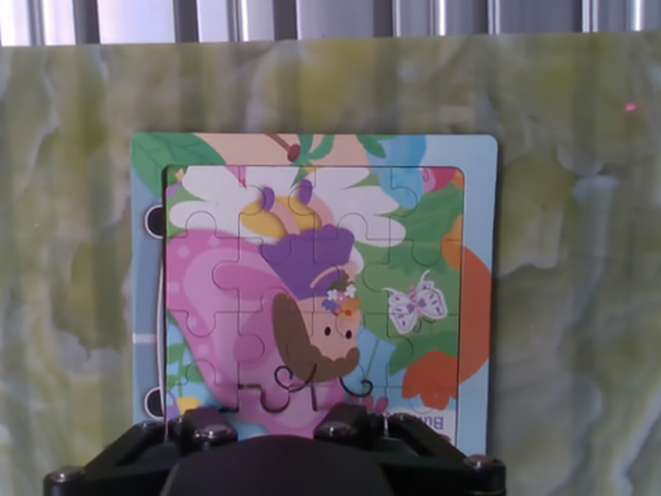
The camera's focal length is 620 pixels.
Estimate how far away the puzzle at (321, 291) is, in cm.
26.0
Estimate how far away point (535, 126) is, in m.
0.260
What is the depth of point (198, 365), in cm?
26.3
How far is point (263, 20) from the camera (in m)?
0.258
